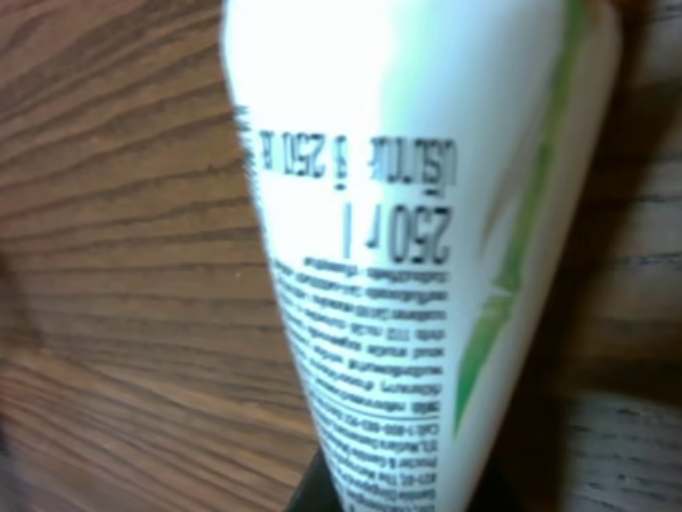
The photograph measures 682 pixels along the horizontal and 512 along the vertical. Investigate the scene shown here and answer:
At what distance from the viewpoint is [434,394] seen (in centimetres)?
5.8

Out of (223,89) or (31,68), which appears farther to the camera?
(31,68)

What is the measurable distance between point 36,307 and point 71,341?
2.4 cm

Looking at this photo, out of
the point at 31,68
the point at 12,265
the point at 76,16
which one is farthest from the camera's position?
the point at 12,265

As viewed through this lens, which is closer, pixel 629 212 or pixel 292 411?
pixel 629 212

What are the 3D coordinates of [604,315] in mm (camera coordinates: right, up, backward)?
(50, -11, -93)

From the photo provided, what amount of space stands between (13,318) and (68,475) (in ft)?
0.235

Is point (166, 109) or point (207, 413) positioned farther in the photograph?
point (207, 413)

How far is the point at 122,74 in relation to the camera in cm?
15.8

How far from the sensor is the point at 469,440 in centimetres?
6.1

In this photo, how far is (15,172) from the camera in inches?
8.11

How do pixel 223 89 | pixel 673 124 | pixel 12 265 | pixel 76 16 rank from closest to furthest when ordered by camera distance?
pixel 673 124 < pixel 223 89 < pixel 76 16 < pixel 12 265

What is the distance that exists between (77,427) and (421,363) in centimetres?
21.0

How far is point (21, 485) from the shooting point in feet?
0.891

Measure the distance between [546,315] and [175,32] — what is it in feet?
0.385

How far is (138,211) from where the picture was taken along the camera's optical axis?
168mm

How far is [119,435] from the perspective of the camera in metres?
0.207

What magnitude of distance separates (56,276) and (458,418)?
7.41 inches

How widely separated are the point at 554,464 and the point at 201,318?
0.349 ft

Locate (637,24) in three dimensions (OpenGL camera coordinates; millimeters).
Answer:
(49, 38, -80)

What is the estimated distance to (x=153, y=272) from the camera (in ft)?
0.561

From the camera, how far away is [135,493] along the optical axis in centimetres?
21.0

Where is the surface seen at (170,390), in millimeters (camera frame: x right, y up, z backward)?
(-55, -45, -180)
